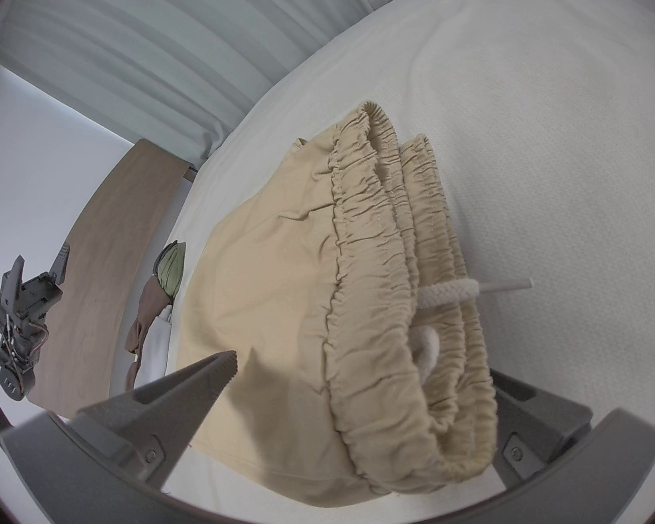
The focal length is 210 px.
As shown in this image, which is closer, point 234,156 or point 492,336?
point 492,336

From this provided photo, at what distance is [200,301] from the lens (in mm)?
163

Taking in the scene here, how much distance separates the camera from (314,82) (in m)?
0.350

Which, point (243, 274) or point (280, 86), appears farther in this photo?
point (280, 86)

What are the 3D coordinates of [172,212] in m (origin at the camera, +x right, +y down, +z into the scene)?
(-0.882, -0.273, 0.994)

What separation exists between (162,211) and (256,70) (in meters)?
0.895

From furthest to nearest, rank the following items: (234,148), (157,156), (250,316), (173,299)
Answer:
(157,156)
(234,148)
(173,299)
(250,316)

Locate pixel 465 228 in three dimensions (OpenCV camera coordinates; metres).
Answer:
(0.063, -0.015, 0.083)

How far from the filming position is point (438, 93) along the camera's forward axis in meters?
0.113

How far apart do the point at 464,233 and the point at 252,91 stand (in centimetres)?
124.2

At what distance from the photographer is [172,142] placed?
0.967 meters

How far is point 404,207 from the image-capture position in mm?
80

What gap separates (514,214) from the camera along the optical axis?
0.068 m

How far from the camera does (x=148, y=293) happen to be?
17.72 inches

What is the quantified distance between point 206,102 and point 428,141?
52.00 inches

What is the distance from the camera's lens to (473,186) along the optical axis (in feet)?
0.274

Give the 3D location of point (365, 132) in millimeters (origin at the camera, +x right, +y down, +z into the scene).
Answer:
(18, -62, 88)

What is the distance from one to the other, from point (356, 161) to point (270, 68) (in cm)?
116.6

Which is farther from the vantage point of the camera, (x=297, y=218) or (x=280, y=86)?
(x=280, y=86)

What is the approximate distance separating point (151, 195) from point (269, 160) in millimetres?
1108

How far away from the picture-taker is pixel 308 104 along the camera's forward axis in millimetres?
296

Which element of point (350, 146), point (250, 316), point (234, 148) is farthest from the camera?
point (234, 148)

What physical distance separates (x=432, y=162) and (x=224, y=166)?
25.31 inches
